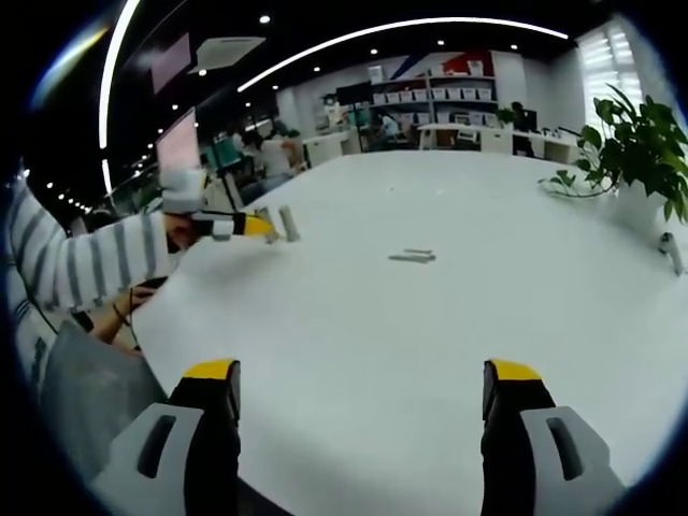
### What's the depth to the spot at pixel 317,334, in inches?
8.8 in

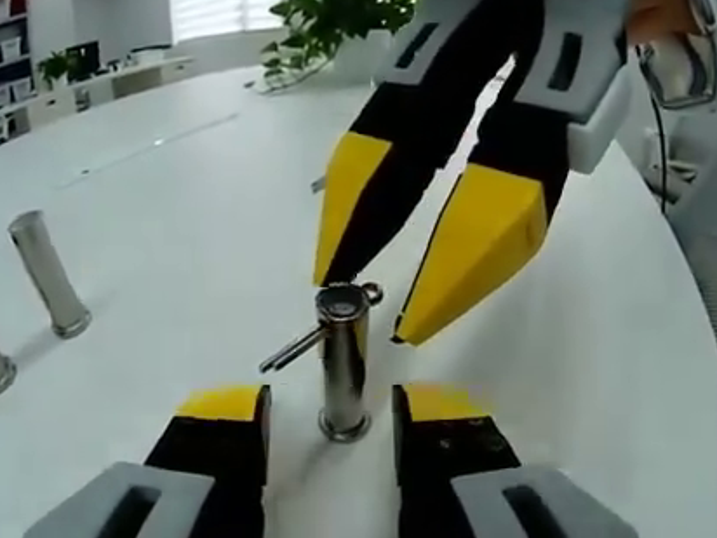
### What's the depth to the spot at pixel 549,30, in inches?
3.3 in

